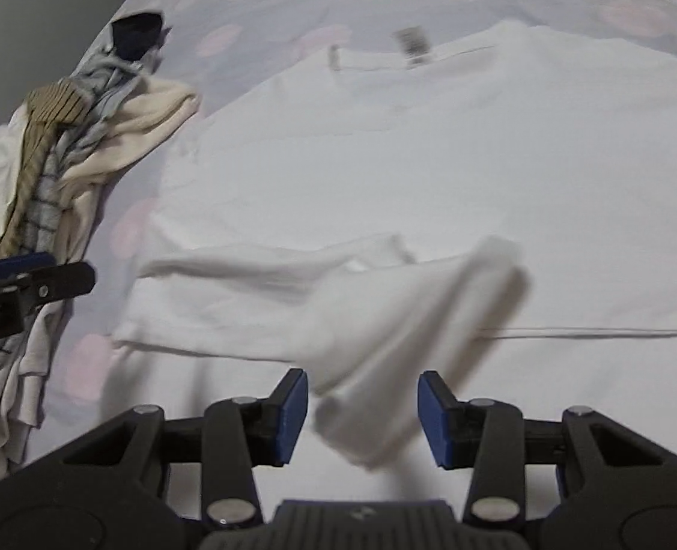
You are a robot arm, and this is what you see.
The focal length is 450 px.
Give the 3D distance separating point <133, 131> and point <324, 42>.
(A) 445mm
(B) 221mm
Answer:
B
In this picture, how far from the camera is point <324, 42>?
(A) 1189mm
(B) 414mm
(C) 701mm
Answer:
B
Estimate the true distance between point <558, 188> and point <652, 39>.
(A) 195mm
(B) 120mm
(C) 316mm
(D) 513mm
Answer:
A
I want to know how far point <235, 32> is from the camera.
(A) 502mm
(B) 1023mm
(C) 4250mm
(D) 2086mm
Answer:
A
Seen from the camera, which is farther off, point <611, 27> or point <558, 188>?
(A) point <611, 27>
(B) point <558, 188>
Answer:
A
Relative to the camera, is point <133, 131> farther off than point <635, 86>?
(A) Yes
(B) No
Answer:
A
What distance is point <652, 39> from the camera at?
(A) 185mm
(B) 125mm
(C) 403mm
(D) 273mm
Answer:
D
